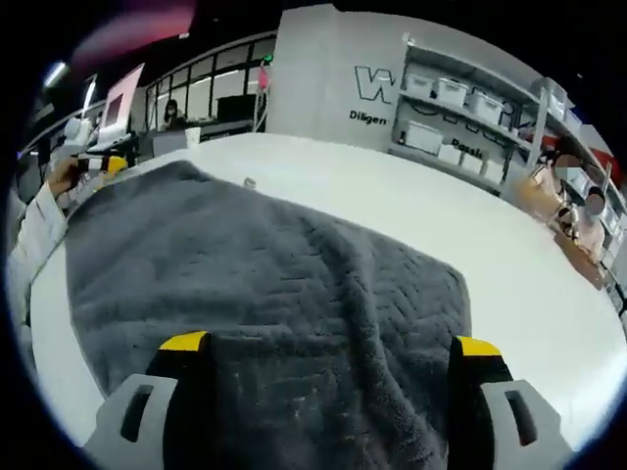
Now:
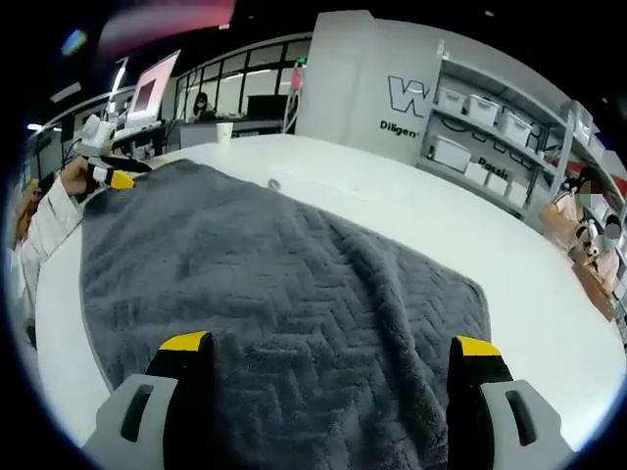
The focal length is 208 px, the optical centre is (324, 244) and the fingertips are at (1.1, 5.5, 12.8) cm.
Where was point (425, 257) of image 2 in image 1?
[400, 243]
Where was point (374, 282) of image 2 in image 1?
[342, 271]
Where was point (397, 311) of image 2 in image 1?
[362, 299]
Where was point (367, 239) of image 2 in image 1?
[338, 229]
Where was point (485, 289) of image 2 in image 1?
[464, 274]
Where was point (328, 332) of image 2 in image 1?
[294, 322]
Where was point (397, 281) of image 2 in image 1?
[365, 269]
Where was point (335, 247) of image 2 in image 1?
[304, 239]
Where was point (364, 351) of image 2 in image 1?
[329, 339]
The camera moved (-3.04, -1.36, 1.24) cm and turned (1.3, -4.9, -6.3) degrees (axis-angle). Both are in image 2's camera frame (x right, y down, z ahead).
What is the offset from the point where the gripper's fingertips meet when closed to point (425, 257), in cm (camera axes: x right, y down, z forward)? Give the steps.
In image 1: (400, 243)
Lens distortion: too large to triangulate
Depth ~ 24.3 cm
Right of the camera ~ 12.9 cm
Down from the camera ~ 1.6 cm
From the fingertips = (right, down, depth) - fingertips = (12.9, 1.6, 24.3) - (1.1, 5.5, 12.8) = (11.8, -3.9, 11.5) cm
Between the fingers? no
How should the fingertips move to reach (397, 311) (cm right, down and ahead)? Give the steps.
In image 1: (362, 299)
Lens distortion: too large to triangulate
Depth ~ 15.4 cm
Right of the camera ~ 5.8 cm
Down from the camera ~ 5.4 cm
From the fingertips = (right, down, depth) - fingertips = (5.8, 5.4, 15.4) - (1.1, 5.5, 12.8) = (4.7, -0.1, 2.6) cm
Between the fingers? no
